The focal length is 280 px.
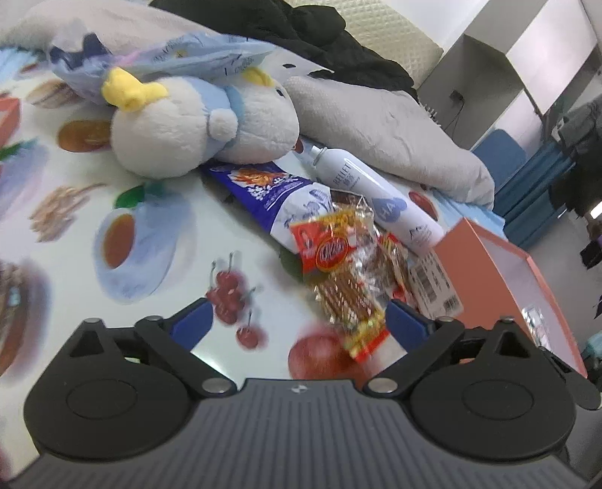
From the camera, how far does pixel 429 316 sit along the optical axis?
317 mm

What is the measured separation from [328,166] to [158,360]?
0.35 m

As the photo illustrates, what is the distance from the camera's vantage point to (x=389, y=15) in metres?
1.35

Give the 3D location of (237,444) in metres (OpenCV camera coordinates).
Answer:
(-0.012, 0.039, 0.041)

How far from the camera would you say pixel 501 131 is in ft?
5.04

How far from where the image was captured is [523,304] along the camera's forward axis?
447 mm

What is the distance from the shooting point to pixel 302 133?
469mm

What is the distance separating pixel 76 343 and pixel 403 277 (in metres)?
0.33

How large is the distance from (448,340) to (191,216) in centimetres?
23.4

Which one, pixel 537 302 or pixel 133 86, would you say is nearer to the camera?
pixel 133 86

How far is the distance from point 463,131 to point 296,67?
205.7 cm

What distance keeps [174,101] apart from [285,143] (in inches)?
5.36

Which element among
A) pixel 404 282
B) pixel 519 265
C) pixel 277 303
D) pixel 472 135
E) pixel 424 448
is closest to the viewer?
pixel 424 448

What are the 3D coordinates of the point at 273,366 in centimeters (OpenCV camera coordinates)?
(-2.2, 9.9, 19.8)

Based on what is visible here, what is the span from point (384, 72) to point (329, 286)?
72.9 centimetres

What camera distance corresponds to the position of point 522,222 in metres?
1.92

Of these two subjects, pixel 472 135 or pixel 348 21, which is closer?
pixel 348 21

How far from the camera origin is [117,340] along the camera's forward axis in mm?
77

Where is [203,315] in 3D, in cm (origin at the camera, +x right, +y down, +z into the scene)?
(-4.6, 3.7, 12.4)

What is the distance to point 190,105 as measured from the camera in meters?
0.20

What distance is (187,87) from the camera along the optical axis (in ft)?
0.68

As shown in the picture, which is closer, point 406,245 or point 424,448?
point 424,448

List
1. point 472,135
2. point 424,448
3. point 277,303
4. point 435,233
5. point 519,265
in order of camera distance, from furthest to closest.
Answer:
point 472,135 > point 519,265 > point 435,233 > point 277,303 > point 424,448
